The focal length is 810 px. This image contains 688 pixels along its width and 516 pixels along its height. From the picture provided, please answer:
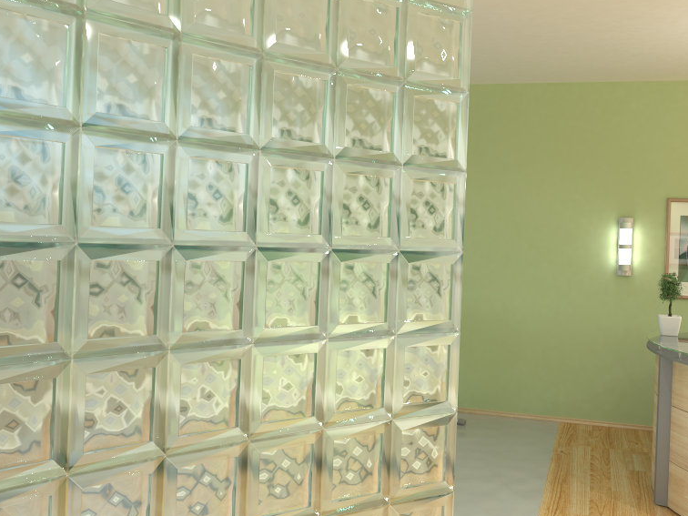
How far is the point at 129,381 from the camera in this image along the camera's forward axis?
1.49m

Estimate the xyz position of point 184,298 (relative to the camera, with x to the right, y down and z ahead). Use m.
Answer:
(-0.31, 0.08, 1.57)

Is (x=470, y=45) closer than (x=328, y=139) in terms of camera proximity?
No

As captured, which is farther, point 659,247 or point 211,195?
point 659,247

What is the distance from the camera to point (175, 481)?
1.57 metres

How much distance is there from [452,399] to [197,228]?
0.82 meters

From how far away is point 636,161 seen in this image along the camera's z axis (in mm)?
8056

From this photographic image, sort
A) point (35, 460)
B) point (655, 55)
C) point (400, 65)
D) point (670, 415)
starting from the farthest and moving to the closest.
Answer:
point (655, 55)
point (670, 415)
point (400, 65)
point (35, 460)

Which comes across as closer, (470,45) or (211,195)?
(211,195)

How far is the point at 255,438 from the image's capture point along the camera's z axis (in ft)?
5.55

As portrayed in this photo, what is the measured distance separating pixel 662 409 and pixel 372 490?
4.43 m

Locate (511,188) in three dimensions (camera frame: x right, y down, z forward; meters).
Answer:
(1.76, -0.73, 8.43)

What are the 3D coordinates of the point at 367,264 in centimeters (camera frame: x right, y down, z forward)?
(5, 1, 186)

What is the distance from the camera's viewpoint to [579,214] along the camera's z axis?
8.24 metres

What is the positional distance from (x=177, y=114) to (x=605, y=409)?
7510 millimetres

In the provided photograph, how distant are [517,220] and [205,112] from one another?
7.16 meters

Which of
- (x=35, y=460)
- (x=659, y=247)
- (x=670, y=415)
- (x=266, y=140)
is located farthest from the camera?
(x=659, y=247)

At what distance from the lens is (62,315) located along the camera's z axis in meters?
1.39

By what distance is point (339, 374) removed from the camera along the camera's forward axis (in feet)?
6.00

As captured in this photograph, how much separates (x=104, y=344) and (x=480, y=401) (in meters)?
7.49

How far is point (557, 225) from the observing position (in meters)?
8.30

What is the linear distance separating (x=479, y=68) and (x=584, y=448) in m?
3.68

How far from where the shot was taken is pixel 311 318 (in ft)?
5.82
